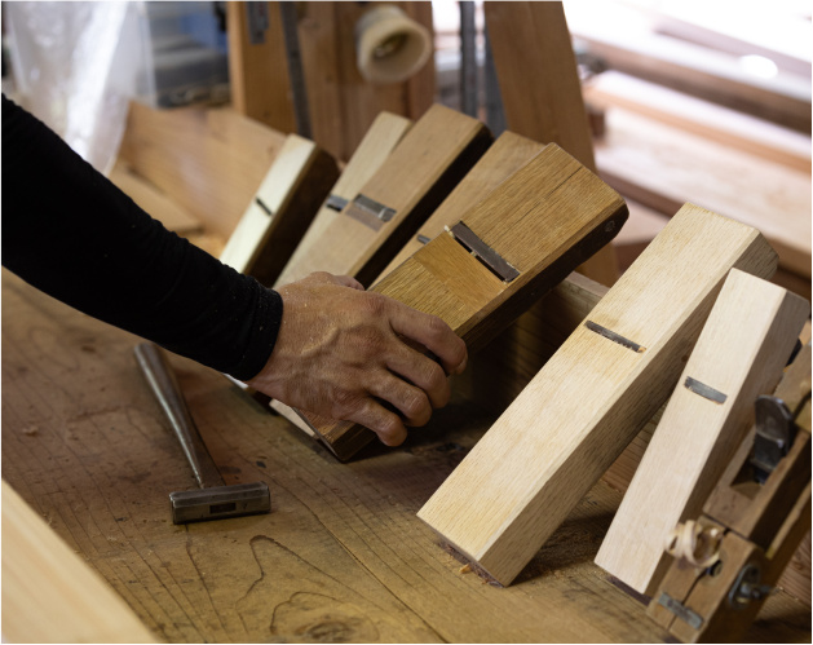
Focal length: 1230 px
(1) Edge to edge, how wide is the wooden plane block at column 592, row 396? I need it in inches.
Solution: 2.7 in
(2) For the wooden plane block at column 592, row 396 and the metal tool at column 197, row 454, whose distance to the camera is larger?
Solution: the metal tool
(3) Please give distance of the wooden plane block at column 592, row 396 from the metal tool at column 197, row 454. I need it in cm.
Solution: 29.2 cm
